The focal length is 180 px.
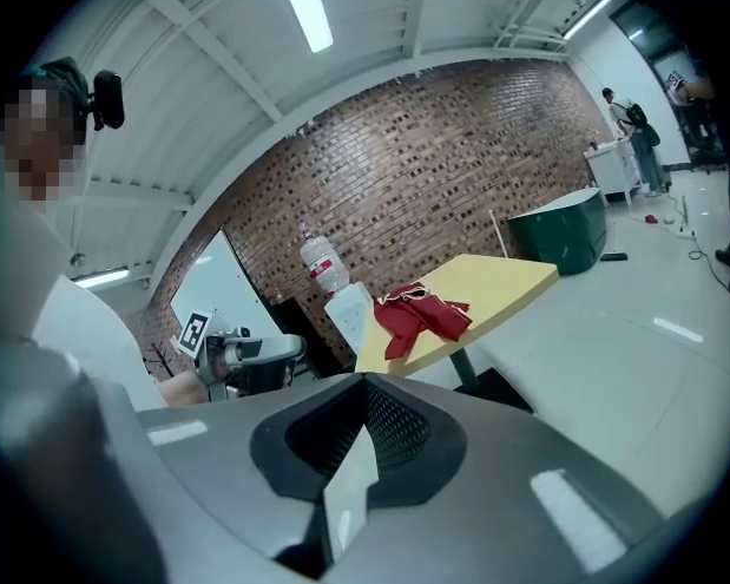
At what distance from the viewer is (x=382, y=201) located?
1.464 m

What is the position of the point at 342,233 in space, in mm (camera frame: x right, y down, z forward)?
(-203, -533, 1554)

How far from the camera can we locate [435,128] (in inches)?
49.16

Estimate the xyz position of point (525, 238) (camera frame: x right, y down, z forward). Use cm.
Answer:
(149.9, -48.6, 128.9)

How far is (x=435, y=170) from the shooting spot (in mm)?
1358

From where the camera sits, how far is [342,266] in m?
1.401

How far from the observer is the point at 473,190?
136.8cm

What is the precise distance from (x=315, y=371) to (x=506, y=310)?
4.636 feet

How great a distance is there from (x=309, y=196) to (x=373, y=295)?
3.632 feet

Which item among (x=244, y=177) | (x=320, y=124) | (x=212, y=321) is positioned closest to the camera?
(x=212, y=321)

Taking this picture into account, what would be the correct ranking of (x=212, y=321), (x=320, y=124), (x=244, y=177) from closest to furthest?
1. (x=212, y=321)
2. (x=320, y=124)
3. (x=244, y=177)

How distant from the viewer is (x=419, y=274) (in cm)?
159.3

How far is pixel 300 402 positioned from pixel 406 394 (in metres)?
0.053

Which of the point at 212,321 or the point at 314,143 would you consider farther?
the point at 314,143

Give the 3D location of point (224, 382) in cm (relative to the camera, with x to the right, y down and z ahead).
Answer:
(-19.6, 12.9, 19.8)

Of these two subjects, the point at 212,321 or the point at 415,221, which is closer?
the point at 212,321

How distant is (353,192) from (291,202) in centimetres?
59.3

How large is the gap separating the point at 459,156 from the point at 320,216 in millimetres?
1437

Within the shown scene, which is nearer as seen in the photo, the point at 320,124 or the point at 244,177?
the point at 320,124

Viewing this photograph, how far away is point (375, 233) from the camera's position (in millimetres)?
1535

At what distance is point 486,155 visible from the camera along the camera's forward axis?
1.264 metres

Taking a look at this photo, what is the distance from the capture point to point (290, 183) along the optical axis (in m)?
1.470

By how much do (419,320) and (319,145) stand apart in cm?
179.8
